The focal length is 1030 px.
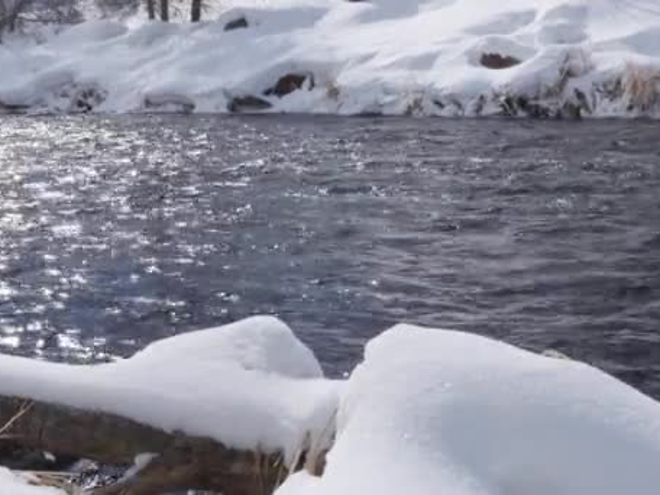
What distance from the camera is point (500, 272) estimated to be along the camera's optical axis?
8.49m

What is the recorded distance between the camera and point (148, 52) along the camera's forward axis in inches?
1100

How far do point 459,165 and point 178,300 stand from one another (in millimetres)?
6585

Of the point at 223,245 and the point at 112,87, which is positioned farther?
the point at 112,87

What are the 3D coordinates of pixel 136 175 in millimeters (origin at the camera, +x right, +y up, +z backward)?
(-2593, 962, -13724)

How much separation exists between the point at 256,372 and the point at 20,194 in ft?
30.4

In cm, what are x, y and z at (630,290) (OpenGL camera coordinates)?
(231, -33, -796)

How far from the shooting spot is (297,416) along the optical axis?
3.63 m

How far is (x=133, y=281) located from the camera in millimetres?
8452

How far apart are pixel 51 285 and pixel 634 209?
594 cm

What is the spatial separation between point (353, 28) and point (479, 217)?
1737 cm

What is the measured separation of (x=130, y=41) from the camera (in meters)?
29.5

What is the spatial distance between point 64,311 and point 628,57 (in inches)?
594

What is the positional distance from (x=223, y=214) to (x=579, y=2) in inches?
591

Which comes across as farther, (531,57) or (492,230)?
(531,57)

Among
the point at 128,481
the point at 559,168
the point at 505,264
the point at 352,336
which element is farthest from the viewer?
the point at 559,168

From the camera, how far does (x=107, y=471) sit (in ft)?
13.9

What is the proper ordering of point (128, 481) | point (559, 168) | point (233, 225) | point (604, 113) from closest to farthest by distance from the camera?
point (128, 481)
point (233, 225)
point (559, 168)
point (604, 113)

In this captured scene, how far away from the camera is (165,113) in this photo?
23.0 metres

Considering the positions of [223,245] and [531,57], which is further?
[531,57]

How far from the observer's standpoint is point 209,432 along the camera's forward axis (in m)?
3.59

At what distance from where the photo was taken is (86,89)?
83.2ft

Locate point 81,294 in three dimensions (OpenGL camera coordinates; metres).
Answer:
(-1.96, -0.37, -8.04)
